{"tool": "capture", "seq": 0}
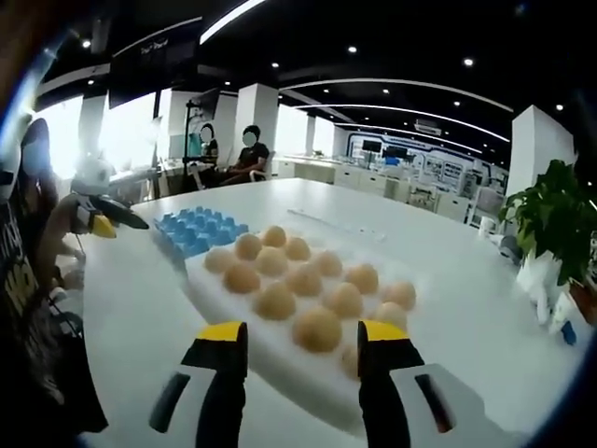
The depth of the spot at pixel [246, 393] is 4.8 inches.
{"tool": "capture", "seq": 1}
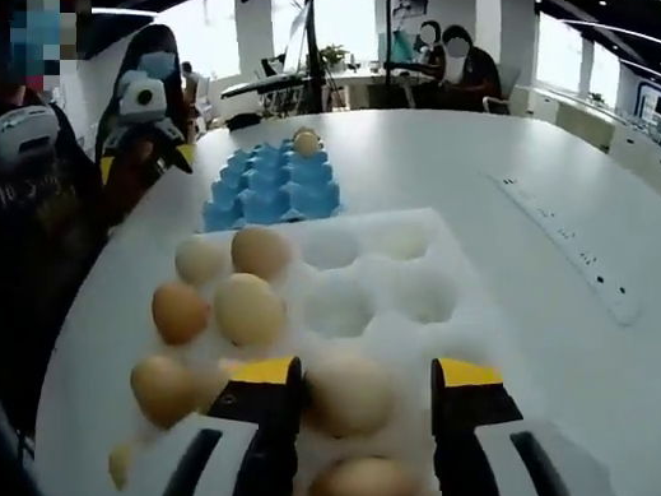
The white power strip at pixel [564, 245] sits 8.2 inches from the camera.
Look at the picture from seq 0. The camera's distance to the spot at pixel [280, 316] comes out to 6.8 inches.
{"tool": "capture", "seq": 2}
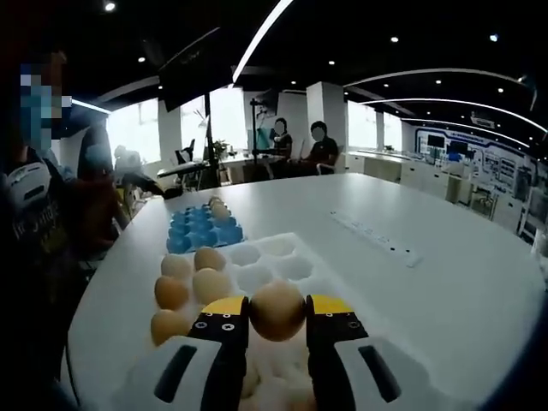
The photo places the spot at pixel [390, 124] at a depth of 216.8 inches.
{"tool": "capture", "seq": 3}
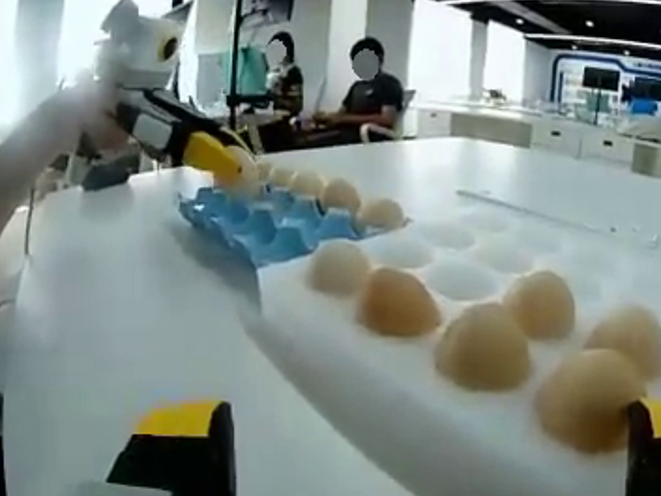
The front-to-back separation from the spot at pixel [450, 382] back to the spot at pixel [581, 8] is 163.3 inches.
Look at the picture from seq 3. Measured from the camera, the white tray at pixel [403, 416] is 5.9 inches away.
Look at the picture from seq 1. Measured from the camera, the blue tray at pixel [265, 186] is 10.9 inches away.
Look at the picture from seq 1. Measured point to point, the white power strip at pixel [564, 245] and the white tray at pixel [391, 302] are 8.9 inches apart.
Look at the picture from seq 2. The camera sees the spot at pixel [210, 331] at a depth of 2.4 inches.
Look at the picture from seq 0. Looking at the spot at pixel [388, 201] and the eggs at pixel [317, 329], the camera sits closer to the eggs at pixel [317, 329].
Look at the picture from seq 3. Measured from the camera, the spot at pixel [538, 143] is 100.7 inches away.
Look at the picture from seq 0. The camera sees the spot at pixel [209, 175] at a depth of 85.6 inches.
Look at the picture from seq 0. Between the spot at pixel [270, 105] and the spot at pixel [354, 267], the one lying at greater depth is the spot at pixel [270, 105].
